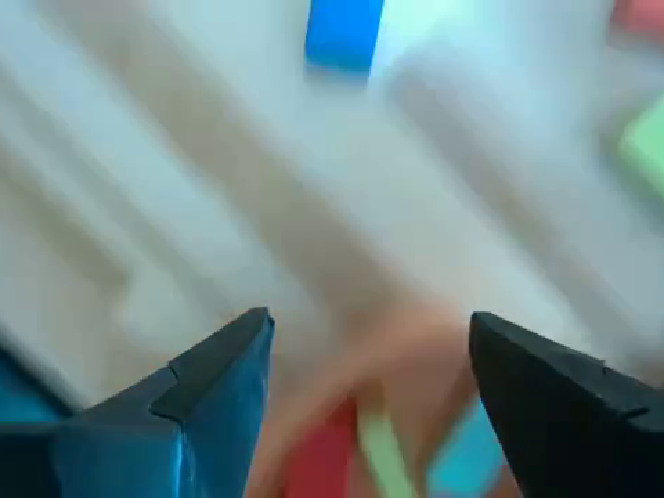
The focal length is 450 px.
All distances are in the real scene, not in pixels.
Operator: What distance is there between the point at x=288, y=60 and the point at x=531, y=390?
Robot: Close to 177 millimetres.
Operator: Calculate the distance from the point at x=498, y=71 to the point at x=180, y=378.
Robot: Straight line: 192 millimetres.
Operator: I want to know how far the point at x=385, y=205 is from the point at x=363, y=364.
Robot: That's roughly 84 millimetres.
Operator: Give me the range from the camera to the point at x=180, y=378.
Robot: I'd say 70 millimetres.
Operator: Range to the point at x=363, y=364?
Robot: That's 236 millimetres.
Operator: Distance from camera to the point at x=531, y=390: does it exceed 200 millimetres? (yes/no)
Robot: No.
Operator: Which lies at a shorter distance from the camera: the point at x=288, y=60 or the point at x=523, y=461?
Robot: The nearer one is the point at x=523, y=461.
